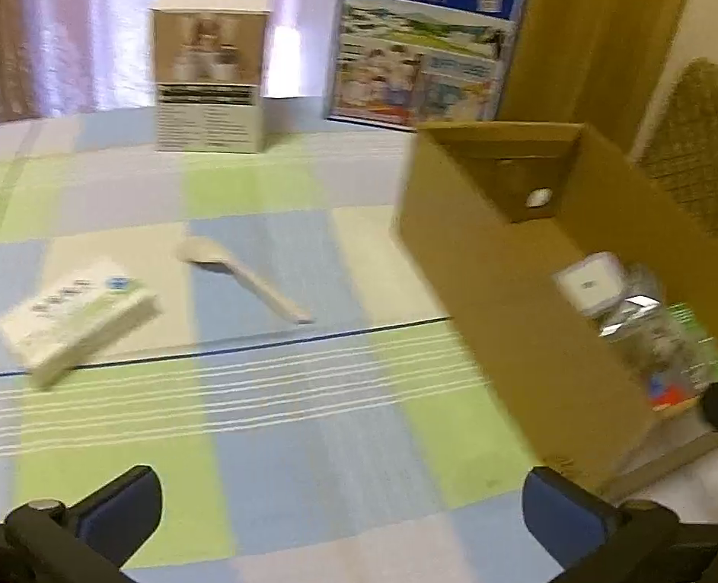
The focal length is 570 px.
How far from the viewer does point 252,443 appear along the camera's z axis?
1.258ft

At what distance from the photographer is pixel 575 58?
2.948 ft

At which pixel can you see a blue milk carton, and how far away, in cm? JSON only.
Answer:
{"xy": [427, 37], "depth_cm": 66.1}

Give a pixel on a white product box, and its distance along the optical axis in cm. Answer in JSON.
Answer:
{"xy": [210, 71], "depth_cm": 58.2}

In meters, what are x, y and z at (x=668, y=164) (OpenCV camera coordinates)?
(0.572, -0.243, 0.924)

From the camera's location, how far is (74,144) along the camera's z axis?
2.087 feet

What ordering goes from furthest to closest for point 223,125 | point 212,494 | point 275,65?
point 275,65 → point 223,125 → point 212,494

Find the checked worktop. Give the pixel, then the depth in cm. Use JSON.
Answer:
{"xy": [216, 429], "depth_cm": 38.8}

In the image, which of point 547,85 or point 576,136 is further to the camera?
point 547,85

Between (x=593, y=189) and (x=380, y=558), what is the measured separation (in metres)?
0.443

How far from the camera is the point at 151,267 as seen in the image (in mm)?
498

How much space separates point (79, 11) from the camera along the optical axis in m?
1.256

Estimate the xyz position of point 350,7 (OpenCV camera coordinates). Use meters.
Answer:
(-0.009, -0.352, 0.641)

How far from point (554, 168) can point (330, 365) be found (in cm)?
33.9

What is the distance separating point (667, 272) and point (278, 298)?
0.370 metres

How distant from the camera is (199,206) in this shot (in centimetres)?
57.3

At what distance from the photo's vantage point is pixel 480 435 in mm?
415

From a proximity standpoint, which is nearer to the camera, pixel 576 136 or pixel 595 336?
pixel 595 336

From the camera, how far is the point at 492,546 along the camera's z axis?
34.6cm

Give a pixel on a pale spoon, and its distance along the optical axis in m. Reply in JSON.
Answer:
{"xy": [243, 277], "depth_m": 0.505}

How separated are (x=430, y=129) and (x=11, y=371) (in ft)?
1.354
